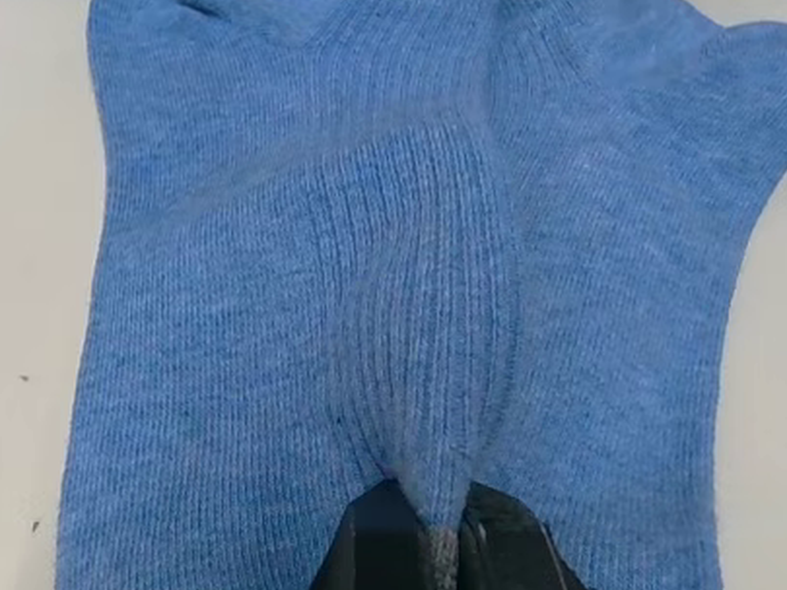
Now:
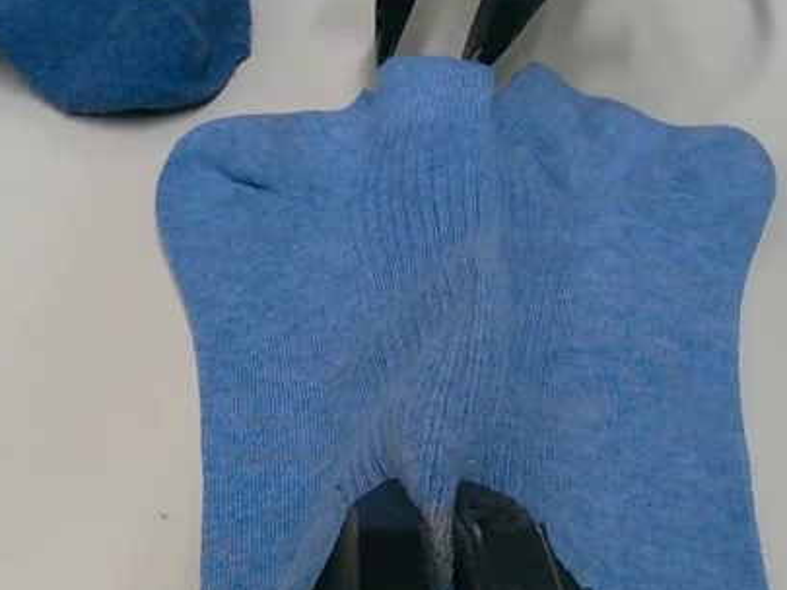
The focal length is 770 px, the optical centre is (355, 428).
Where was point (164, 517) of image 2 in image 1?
[25, 376]
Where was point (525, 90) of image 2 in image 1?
out of view
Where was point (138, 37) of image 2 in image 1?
out of view
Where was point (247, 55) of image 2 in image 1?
out of view
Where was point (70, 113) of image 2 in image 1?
out of view
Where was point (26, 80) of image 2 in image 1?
out of view
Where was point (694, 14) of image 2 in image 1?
out of view
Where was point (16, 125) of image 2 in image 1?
out of view
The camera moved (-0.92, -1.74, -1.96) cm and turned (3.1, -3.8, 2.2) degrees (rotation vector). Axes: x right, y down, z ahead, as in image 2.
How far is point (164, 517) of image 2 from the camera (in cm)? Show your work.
Same point in image 1: (25, 376)
Lens distortion: small
With the camera's turn undone = (25, 376) rotated by (-3.1, 3.8, -2.2) degrees = (83, 430)
Disparity in y = 430 - 517 = -87 px
Pixels from centre = 430 - 428 = 2 px
Depth = (focal length * move down - pixels from centre * move ahead) / disparity = (770 * (-1.74) - 2 * (-1.96)) / (-87) = (-1339.8 - (-3.92)) / (-87) = -1335.88 / (-87) = 15.4 cm
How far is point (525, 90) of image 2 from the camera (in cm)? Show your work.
Same point in image 1: out of view, so can't triangulate
Depth by eye: about 19.8 cm
